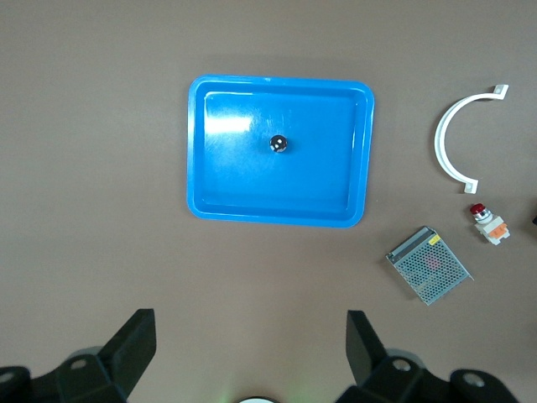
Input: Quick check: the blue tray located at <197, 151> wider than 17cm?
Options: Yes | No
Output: Yes
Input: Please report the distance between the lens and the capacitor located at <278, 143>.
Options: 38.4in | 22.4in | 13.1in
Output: 22.4in
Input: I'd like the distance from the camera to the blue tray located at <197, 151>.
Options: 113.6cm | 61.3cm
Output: 61.3cm
